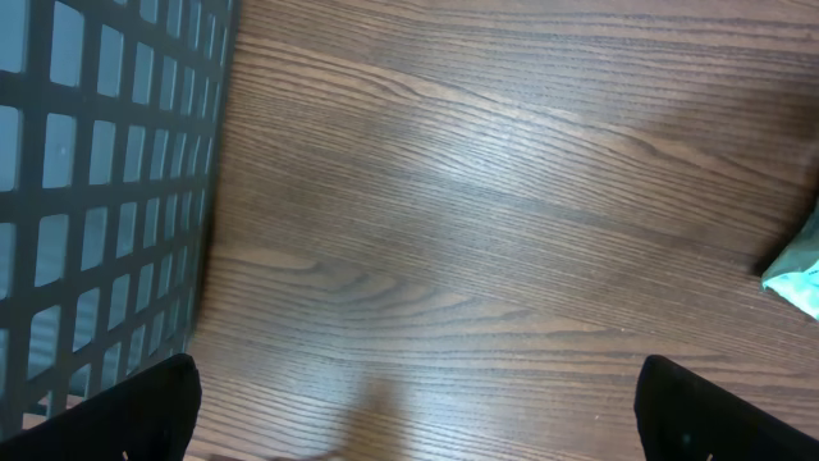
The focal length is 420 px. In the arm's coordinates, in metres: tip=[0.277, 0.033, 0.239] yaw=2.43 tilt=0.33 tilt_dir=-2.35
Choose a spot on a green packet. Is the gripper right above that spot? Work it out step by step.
Green packet: at (791, 274)
Where the gripper would land: (404, 234)
Error right in the image ≈ 0.313 m
Error up in the image ≈ -0.029 m
Image right, in the arm's axes = (cos(yaw), sin(yaw)) = (cos(2.43), sin(2.43)) = (-0.757, 0.653)
Image up, in the arm's axes = (-sin(yaw), cos(yaw)) = (-0.653, -0.757)
Move = error right × image right + error up × image up = 0.313 × (-0.757, 0.653) + (-0.029) × (-0.653, -0.757) = (-0.218, 0.226) m
Target = tip + move = (0.277, 0.033) + (-0.218, 0.226) = (0.059, 0.259) m
Distance to move = √((-0.218)² + 0.226²) = 0.314 m
Lined up (within 0.02 m)? 0.314 ≥ 0.02, so no
